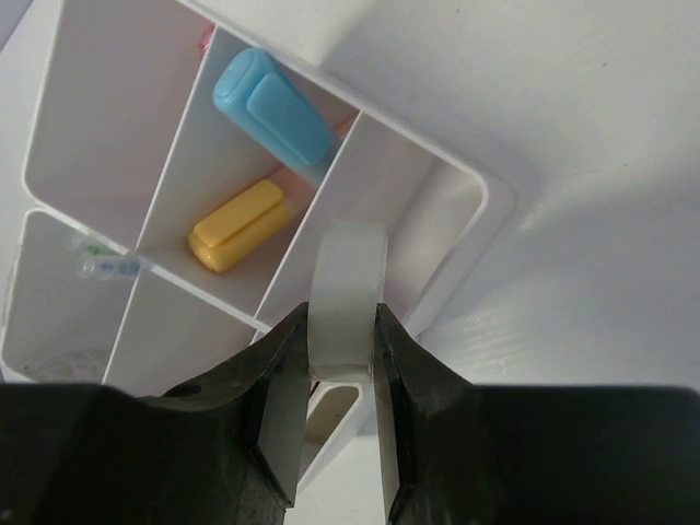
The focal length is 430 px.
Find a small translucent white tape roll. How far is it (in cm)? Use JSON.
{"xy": [351, 263], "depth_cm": 13.4}
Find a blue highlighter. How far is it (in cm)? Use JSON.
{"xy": [256, 95], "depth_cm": 13.6}
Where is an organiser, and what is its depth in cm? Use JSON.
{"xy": [135, 155], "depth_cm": 19.1}
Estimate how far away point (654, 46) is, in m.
0.172
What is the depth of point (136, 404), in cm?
4.0
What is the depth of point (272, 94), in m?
0.139
